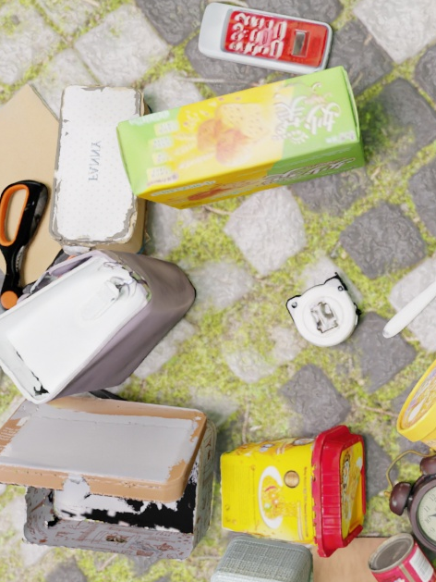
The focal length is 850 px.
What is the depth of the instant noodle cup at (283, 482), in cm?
83.3
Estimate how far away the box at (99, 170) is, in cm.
85.1
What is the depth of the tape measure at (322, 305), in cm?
86.2
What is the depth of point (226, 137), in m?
0.77
